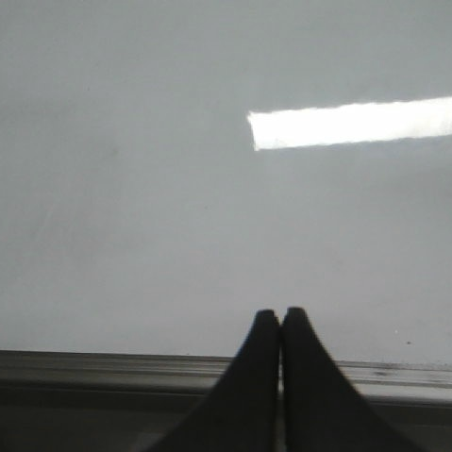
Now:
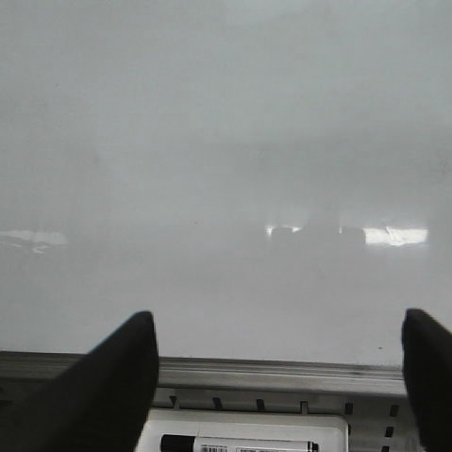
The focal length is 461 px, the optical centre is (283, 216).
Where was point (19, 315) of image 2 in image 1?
[7, 309]
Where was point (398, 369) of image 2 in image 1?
[432, 368]
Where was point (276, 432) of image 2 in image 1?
out of view
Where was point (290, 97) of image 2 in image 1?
[306, 91]
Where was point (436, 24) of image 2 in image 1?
[442, 26]
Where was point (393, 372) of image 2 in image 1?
[425, 372]
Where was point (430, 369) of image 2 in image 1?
on the gripper
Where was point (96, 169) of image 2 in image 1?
[114, 159]
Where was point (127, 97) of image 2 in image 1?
[153, 96]
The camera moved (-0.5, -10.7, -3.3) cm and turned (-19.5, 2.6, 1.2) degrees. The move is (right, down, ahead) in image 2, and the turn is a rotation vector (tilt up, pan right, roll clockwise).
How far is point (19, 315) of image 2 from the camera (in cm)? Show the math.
Same point in image 1: (7, 309)
Lens distortion: small
Corrected for the turn = (7, 309) rotated by (19.5, -2.6, -1.2) degrees = (-18, 157)
Parallax in y = 157 - 315 = -158 px
Pixels from centre = 157 - 216 = -59 px
Depth = (focal length * move down - pixels from centre * move ahead) / parallax = (461 * (-10.7) - (-59) * (-3.3)) / (-158) = (-4932.7 - 194.7) / (-158) = -5127.4 / (-158) = 32.5 cm
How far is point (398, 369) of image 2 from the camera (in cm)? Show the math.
Same point in image 1: (432, 368)
Lens distortion: small
Corrected for the turn = (432, 368) rotated by (19.5, -2.6, -1.2) degrees = (404, 202)
Parallax in y = 202 - 369 = -167 px
Pixels from centre = 202 - 216 = -14 px
Depth = (focal length * move down - pixels from centre * move ahead) / parallax = (461 * (-10.7) - (-14) * (-3.3)) / (-167) = (-4932.7 - 46.2) / (-167) = -4978.9 / (-167) = 29.8 cm
